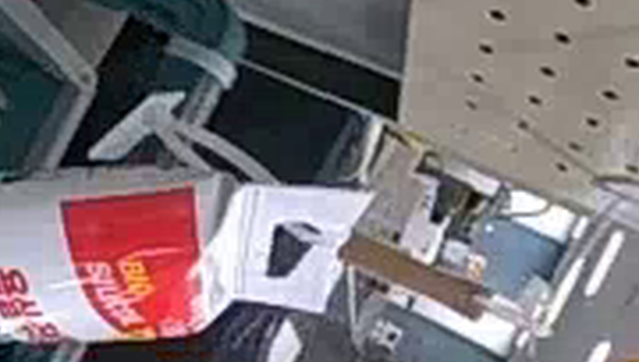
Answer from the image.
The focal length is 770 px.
Along the viewing direction, how far away is point x=463, y=97 in cm? Just the number.
44.6
Point x=583, y=12 and point x=23, y=26: which one is nearer to the camera?
point x=23, y=26
Estimate how far from the lens the tube @ x=23, y=260 is. In cm, please. Just the number.
9.3
What depth would a depth sensor at the camera report for point x=15, y=321 in cm? Just the number.
9.7
What distance separates point x=523, y=26 from the camera in cm? Just the number.
36.5
